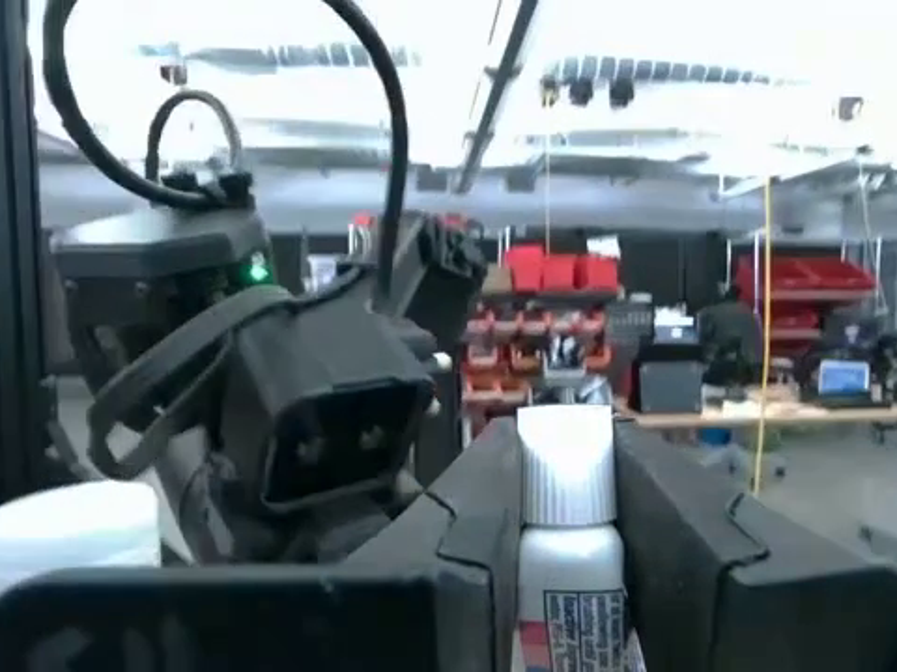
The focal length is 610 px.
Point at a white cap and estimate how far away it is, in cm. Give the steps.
Location: (565, 432)
Endpoints: (564, 405), (569, 526)
Apparent size = sqrt((569 - 564)**2 + (526 - 405)**2) = 121 px
True size ~ 2.0 cm
Distance = focal length * true size / apparent size = 610 * 2.0 / 121 = 10.1 cm
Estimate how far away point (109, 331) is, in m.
0.200
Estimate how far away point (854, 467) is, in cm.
398.9
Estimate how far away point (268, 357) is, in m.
0.182
